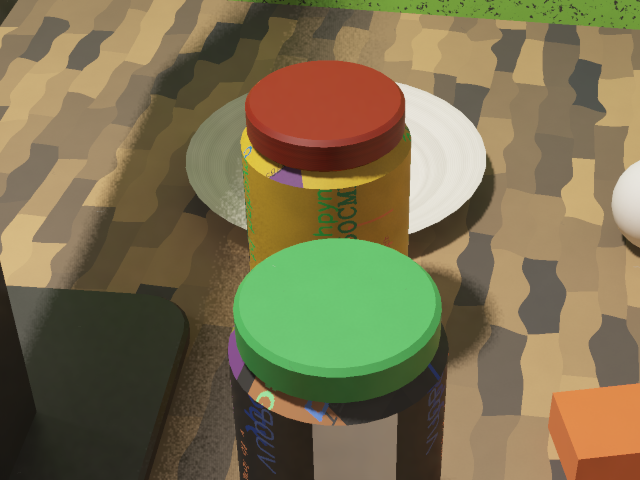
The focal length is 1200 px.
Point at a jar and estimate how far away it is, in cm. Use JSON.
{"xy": [338, 365], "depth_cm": 36.2}
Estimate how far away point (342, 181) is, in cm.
47.2
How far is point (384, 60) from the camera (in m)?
0.766
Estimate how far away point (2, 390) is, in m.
0.474
